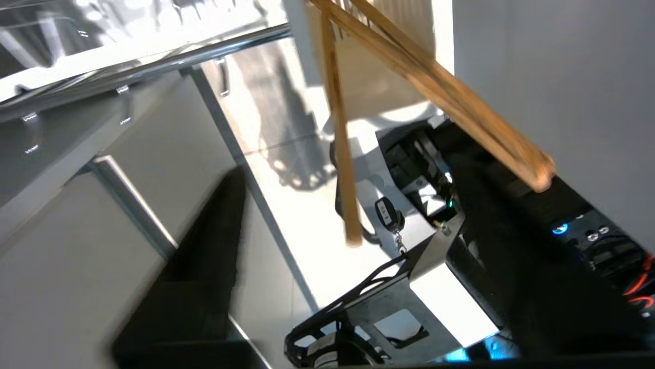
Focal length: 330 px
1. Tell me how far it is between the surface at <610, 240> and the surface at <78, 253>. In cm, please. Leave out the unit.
56.0
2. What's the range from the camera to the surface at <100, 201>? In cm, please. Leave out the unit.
36.3
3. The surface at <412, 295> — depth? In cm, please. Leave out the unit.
41.0
